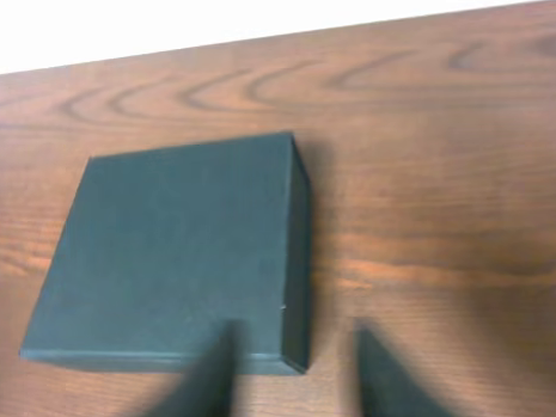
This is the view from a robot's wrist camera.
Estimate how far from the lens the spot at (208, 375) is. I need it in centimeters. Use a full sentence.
Measured from the camera, the spot at (208, 375) is 7.5cm away.
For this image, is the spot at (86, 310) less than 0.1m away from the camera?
no
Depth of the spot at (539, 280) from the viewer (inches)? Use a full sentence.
Seen from the camera, the spot at (539, 280) lies at a depth of 11.5in.
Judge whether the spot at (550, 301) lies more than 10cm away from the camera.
yes
